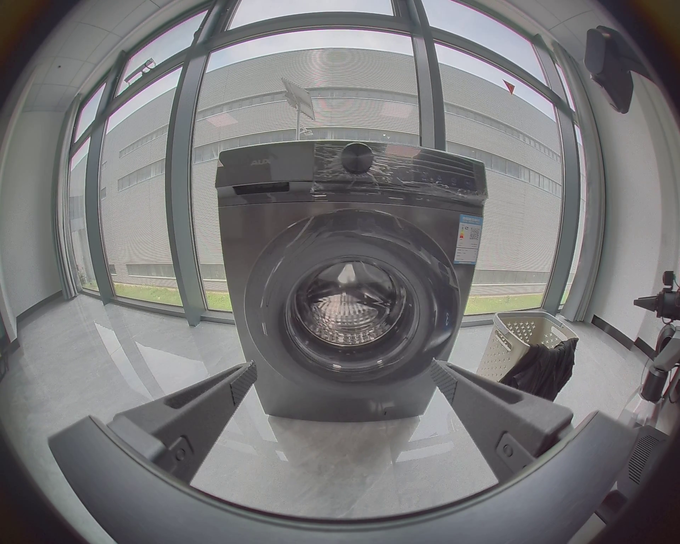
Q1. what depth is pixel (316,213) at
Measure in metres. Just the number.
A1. 0.342

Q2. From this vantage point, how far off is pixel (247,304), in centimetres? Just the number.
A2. 37.0

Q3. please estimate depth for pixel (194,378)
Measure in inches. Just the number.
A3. 26.1

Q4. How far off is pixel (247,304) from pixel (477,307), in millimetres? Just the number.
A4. 1496

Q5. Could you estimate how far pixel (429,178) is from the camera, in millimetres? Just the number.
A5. 314

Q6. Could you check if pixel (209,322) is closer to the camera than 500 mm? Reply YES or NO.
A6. NO

